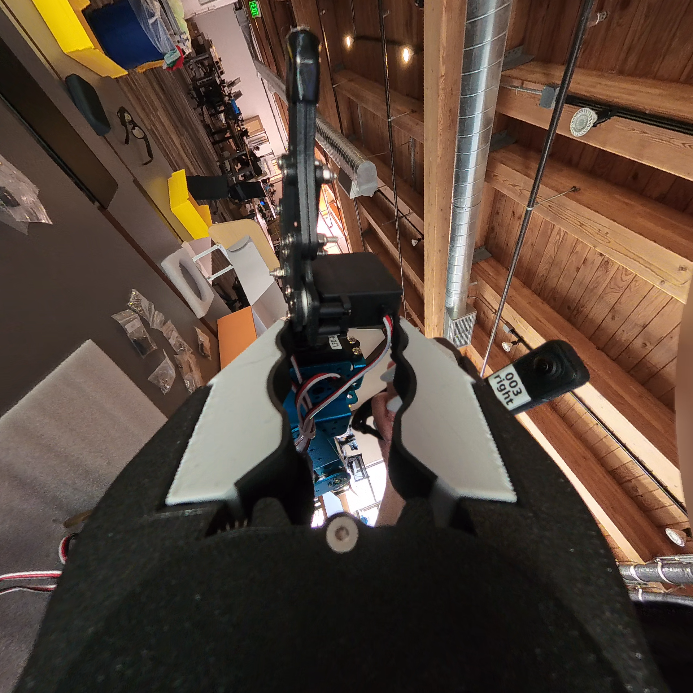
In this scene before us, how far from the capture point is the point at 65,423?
0.808 feet

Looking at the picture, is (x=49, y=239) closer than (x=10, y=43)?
Yes

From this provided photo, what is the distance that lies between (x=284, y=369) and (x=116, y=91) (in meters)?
1.933

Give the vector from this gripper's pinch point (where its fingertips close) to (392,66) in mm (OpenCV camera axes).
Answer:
(647, -3894, 3902)

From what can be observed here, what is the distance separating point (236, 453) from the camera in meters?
0.070

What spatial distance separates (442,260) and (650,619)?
12.037 ft

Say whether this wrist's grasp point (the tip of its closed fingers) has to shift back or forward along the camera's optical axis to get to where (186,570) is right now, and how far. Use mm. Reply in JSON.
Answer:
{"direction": "back", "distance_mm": 106}

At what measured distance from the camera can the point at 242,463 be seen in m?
0.068

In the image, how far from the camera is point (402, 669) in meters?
0.038

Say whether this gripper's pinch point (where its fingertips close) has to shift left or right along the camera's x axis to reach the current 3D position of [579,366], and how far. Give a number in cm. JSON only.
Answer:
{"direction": "right", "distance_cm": 19.2}

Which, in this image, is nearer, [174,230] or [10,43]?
[10,43]

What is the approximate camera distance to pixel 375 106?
4.307 meters

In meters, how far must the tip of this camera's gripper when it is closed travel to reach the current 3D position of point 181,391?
0.377

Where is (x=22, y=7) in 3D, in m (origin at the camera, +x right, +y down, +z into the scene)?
(-0.964, -1.011, 0.866)

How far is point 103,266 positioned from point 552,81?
2.694m

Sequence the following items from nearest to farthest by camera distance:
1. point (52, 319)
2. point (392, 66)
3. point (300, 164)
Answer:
point (300, 164) → point (52, 319) → point (392, 66)

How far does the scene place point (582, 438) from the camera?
3220mm

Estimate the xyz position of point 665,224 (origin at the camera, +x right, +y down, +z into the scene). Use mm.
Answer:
(1813, -693, 1655)

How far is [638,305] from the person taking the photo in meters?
2.101

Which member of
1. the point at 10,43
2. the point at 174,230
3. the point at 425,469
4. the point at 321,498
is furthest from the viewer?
the point at 321,498

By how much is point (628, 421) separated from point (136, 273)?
3.075m

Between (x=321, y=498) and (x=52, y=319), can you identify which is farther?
(x=321, y=498)

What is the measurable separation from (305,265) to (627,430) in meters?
3.116

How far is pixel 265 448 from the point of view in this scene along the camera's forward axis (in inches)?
2.80

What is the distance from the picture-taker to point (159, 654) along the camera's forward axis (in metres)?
0.039

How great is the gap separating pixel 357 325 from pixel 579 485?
4.030 m

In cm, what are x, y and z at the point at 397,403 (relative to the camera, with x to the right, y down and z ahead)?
(4.1, 4.5, 23.2)
